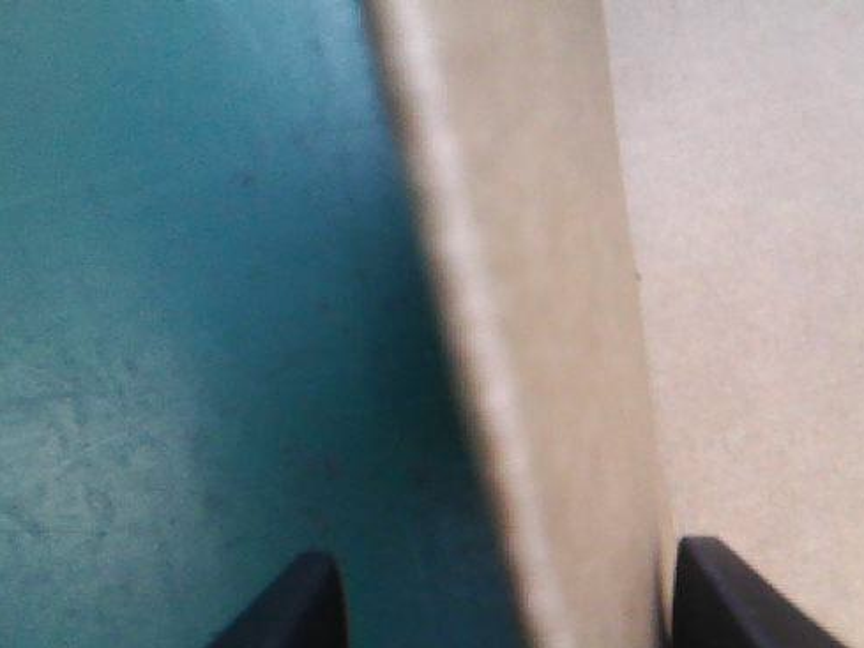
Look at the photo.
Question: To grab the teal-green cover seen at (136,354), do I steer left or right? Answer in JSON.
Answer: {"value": "left"}

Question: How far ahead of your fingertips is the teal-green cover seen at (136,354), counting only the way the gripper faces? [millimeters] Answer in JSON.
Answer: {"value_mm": 69}

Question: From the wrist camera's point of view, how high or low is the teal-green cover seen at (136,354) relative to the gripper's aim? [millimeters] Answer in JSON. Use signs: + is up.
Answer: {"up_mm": 14}

